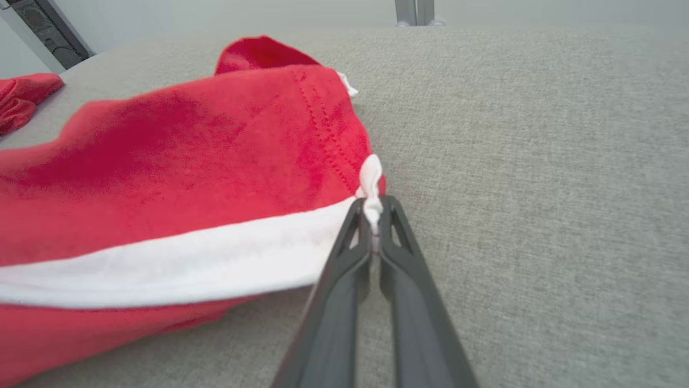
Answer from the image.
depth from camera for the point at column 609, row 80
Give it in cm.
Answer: Maybe 17.8 cm.
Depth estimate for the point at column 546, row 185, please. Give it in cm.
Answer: Looks like 14.0 cm.
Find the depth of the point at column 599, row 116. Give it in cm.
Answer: I'd estimate 16.0 cm.
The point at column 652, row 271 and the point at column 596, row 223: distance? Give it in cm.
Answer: That's roughly 2.4 cm.
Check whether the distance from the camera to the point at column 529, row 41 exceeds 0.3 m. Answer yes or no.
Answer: no
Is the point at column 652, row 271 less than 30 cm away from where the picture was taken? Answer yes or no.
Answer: yes
